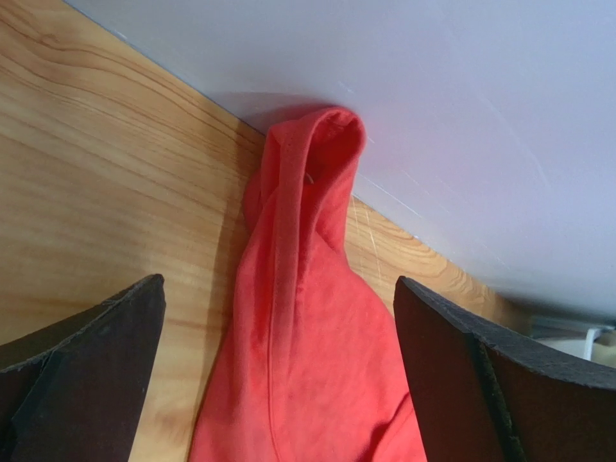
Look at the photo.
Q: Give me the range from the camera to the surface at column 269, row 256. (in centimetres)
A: 18.4
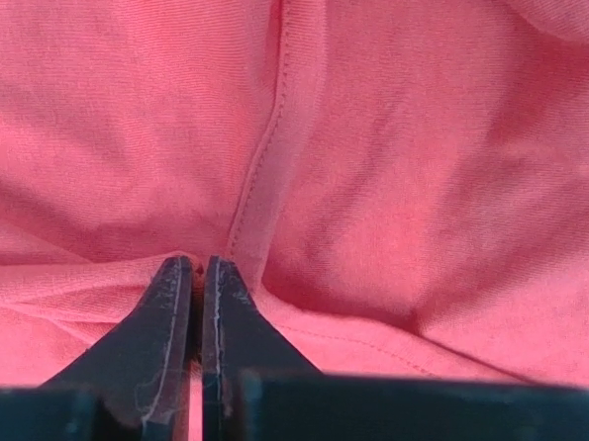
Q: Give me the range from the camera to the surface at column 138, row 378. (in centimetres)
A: 8.0
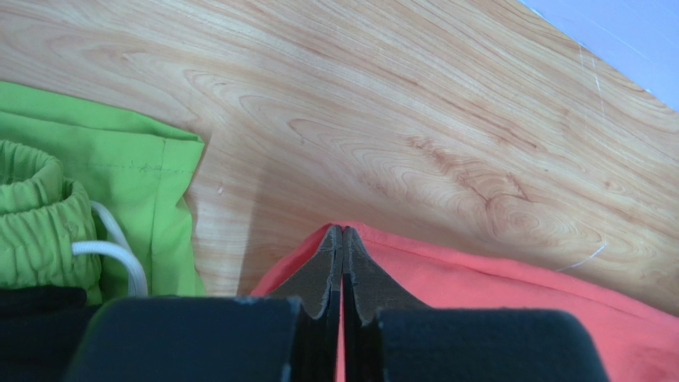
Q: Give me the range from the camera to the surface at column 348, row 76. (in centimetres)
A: 22.1
